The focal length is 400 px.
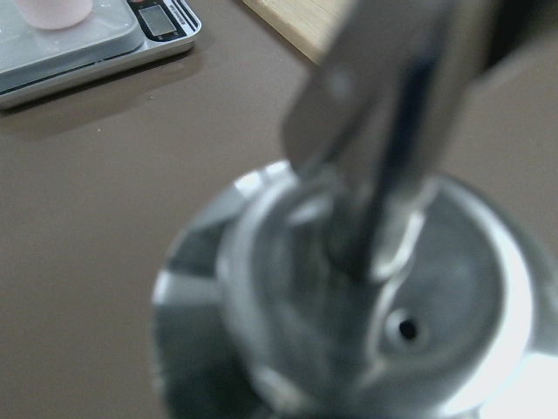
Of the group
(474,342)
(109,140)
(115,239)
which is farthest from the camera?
(109,140)

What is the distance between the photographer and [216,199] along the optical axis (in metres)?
0.26

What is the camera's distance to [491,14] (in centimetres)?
7.7

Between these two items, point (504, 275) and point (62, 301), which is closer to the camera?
point (504, 275)

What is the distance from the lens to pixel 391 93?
9.1 cm

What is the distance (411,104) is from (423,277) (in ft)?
0.25

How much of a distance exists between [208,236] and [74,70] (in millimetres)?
227

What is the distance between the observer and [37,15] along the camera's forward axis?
327mm

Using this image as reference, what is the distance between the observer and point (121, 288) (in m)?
0.23

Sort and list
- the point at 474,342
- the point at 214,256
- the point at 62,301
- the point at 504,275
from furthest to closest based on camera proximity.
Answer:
the point at 62,301, the point at 214,256, the point at 504,275, the point at 474,342

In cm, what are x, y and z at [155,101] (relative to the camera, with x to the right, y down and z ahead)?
(-10.4, -8.9, 33.7)

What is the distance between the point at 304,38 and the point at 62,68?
0.671 ft

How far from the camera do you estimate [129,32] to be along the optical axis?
1.104 feet

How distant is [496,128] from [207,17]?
11.66 inches

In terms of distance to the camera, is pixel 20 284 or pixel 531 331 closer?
pixel 531 331

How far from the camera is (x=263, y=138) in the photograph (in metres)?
0.30

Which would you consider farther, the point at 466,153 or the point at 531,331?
the point at 466,153

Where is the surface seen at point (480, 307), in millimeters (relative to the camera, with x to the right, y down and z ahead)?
(71, 35, 142)

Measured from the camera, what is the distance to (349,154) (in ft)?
0.38

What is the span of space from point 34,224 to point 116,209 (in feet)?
0.18

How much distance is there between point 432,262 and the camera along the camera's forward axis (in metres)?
0.15

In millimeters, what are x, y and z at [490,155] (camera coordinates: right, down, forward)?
(146, -36, 280)

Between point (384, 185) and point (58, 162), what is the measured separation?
27.0 cm
